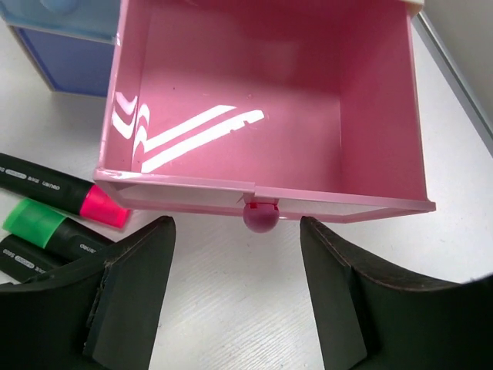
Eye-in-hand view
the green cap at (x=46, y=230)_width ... 3 cm
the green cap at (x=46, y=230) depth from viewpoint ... 22 cm
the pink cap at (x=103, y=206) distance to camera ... 23 cm
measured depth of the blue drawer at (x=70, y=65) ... 21 cm
